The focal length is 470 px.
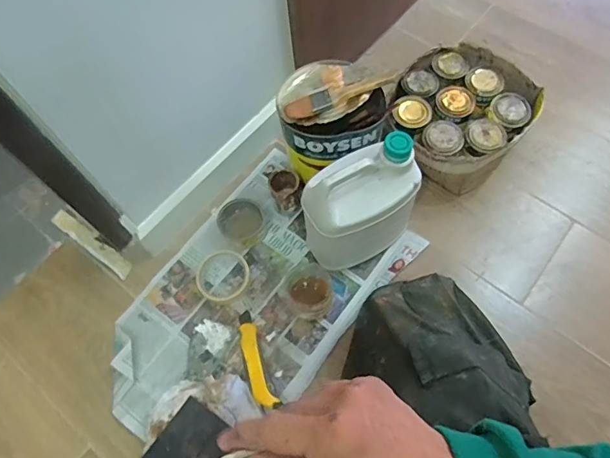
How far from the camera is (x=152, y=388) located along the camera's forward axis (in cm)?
74.0

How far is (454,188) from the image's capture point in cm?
87.0

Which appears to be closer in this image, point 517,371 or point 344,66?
point 517,371

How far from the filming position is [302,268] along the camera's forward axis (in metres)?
0.820

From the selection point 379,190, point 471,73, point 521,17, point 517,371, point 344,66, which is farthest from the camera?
point 521,17

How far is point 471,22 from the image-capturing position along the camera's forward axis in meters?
1.042

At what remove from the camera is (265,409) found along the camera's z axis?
703 millimetres

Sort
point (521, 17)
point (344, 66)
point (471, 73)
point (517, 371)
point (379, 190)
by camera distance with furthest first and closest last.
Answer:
point (521, 17) > point (471, 73) > point (344, 66) > point (379, 190) > point (517, 371)

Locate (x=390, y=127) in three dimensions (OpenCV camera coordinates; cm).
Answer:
(15.2, -18.1, 82.7)

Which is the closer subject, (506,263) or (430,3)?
(506,263)

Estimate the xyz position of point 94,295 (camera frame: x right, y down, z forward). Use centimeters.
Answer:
(-36.2, 11.4, 82.2)

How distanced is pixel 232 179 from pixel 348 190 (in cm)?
33.1

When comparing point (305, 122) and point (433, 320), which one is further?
point (305, 122)

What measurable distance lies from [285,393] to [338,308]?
16.3 cm

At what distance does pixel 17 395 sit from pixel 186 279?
311 mm

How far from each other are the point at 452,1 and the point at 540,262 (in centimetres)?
65.8

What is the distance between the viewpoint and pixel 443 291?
2.109ft

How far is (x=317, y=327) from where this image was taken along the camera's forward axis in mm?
778

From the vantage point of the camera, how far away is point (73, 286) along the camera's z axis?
83.1 cm

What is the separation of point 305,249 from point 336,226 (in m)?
0.193

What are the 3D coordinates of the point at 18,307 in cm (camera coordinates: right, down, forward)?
(-48.9, 13.4, 82.1)

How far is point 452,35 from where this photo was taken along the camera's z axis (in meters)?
1.036

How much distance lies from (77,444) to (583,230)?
35.77 inches
